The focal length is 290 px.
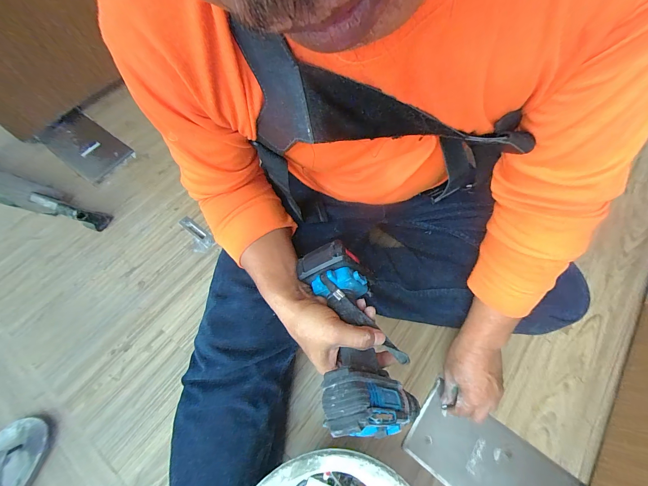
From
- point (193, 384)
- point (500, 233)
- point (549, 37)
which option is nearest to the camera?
point (549, 37)

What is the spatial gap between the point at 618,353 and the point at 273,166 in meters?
0.664

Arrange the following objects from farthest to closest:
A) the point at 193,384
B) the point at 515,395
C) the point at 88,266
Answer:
the point at 88,266 > the point at 515,395 > the point at 193,384

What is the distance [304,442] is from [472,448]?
26.9cm

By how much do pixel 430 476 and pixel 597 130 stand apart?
507 mm

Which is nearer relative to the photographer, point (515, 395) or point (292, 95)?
point (292, 95)

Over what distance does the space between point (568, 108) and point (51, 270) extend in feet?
2.784

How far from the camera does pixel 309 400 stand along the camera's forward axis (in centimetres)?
49.7

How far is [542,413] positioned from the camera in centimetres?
48.3

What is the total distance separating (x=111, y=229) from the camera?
0.635 m

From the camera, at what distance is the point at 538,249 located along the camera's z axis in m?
0.307

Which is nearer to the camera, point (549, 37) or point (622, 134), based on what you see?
point (549, 37)

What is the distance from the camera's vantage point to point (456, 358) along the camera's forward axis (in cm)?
43.9

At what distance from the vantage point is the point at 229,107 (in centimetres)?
26.0

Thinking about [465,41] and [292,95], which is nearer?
[465,41]

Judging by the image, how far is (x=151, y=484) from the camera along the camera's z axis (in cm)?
45.1

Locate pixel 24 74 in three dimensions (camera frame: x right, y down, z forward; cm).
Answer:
(-71.0, -39.9, 68.7)

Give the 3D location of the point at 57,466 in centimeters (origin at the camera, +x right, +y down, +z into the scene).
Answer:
(-41.7, 35.1, 45.3)

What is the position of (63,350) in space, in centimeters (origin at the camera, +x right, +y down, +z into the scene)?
(-48.0, 19.8, 53.3)

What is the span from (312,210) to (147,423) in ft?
1.489

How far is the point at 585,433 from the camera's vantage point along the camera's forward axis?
0.466m

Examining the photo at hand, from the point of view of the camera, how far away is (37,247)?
0.567 meters

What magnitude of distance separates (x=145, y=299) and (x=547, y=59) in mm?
681
